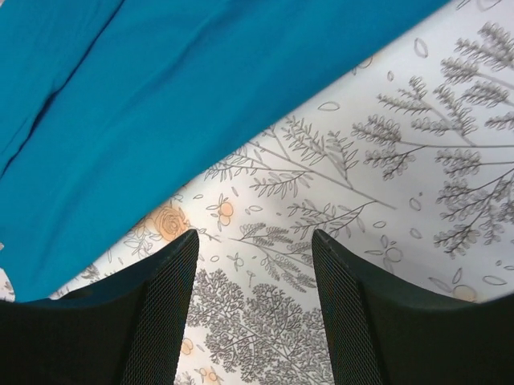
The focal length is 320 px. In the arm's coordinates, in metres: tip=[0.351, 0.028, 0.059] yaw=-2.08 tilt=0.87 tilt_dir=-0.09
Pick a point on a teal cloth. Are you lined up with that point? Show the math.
Teal cloth: pixel (138, 92)
Going straight down, the gripper lands at: (290, 219)
Error right in the picture: about -0.115 m
Error up in the picture: about 0.086 m
Picture right, in the arm's axes = (cos(yaw), sin(yaw)) = (cos(-2.08), sin(-2.08)) = (-0.487, -0.873)
Picture up, in the arm's axes = (-sin(yaw), cos(yaw)) = (0.873, -0.487)
Move = error right * picture right + error up * picture up = -0.115 * (-0.487, -0.873) + 0.086 * (0.873, -0.487) = (0.131, 0.059) m
New position = tip + move = (0.351, 0.028) + (0.131, 0.059) = (0.482, 0.087) m
Length of the move = sqrt(0.131^2 + 0.059^2) = 0.144 m
Lined up (within 0.02 m)? 0.144 >= 0.02, so no
